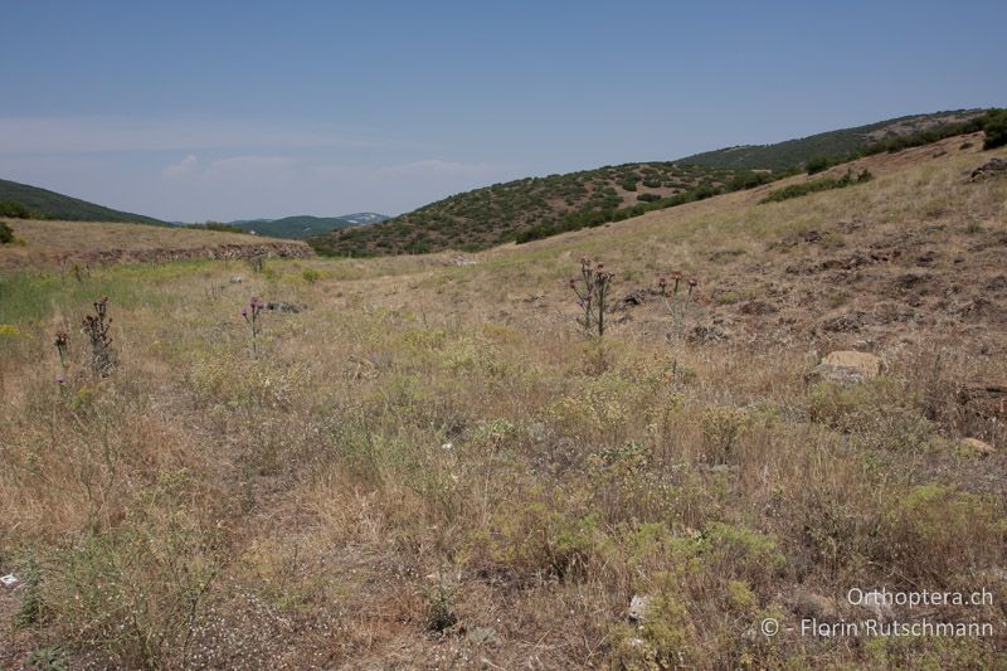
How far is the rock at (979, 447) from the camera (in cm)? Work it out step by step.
Edge pixels: (961, 439), (993, 453)
Actual size ≈ 22.8 cm
Size in pixels = √((993 − 961)² + (453 − 439)²) = 35 px
Focal length ≈ 570 px
Distance = focal length × actual size ÷ size in pixels = 570 × 22.8 ÷ 35 = 371.3 cm
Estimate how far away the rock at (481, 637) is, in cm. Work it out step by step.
Edge pixels: (466, 637), (499, 636)
Actual size ≈ 12.9 cm
Size in pixels = √((499 − 466)² + (637 − 636)²) = 33 px
Distance = focal length × actual size ÷ size in pixels = 570 × 12.9 ÷ 33 = 222.8 cm
